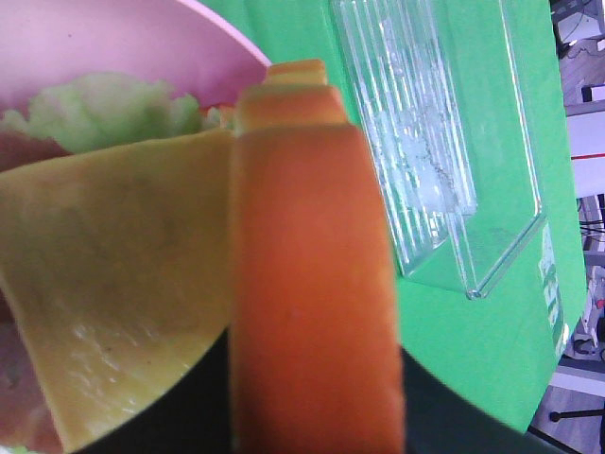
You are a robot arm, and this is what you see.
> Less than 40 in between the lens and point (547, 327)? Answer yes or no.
yes
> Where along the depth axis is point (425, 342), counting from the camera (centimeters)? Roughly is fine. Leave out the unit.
32
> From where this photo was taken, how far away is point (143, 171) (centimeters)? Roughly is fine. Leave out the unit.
13
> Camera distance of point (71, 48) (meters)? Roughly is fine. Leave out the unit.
0.15
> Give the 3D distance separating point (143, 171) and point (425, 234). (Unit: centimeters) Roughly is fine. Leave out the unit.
22
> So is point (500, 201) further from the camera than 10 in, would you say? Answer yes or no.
yes
